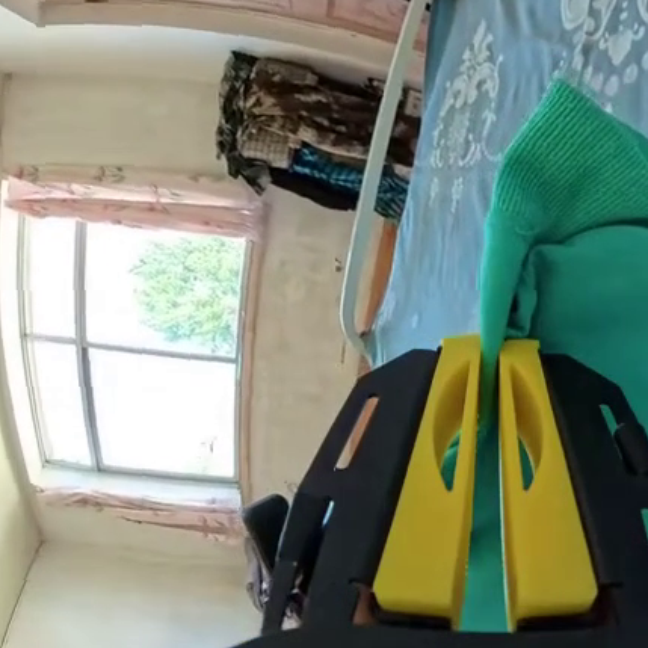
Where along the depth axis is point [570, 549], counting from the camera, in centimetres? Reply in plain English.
The distance from the camera to point [570, 549] is 5.4 centimetres.
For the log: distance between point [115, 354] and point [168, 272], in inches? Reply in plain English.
The real-world distance between point [115, 354] and point [168, 272] is approximately 37.5 inches.
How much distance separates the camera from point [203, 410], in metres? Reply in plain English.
Seen from the camera, point [203, 410] lies at a depth of 3.980 metres.
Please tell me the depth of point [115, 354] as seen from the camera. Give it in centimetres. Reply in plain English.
Point [115, 354] sits 383.1 centimetres from the camera.
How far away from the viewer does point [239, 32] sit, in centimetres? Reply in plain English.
Point [239, 32] sits 186.6 centimetres from the camera.
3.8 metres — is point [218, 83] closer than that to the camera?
yes
